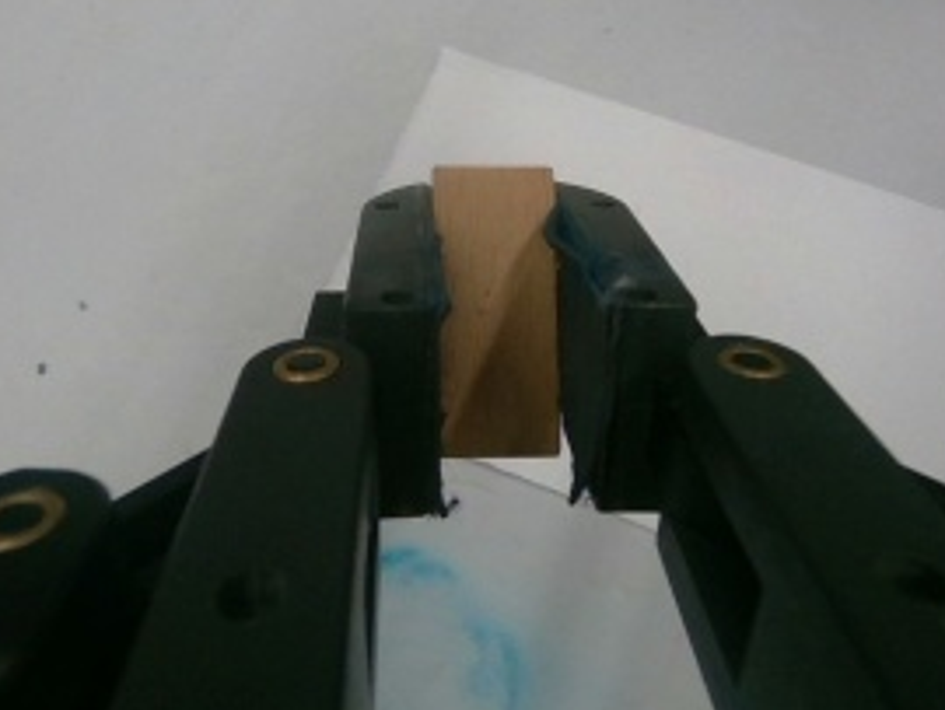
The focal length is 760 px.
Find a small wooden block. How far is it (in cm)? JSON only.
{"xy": [498, 257], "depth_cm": 10.5}
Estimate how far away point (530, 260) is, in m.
0.104
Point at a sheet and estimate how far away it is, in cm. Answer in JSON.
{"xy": [789, 257], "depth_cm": 18.7}
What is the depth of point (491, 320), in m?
0.103
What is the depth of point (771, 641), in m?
0.060
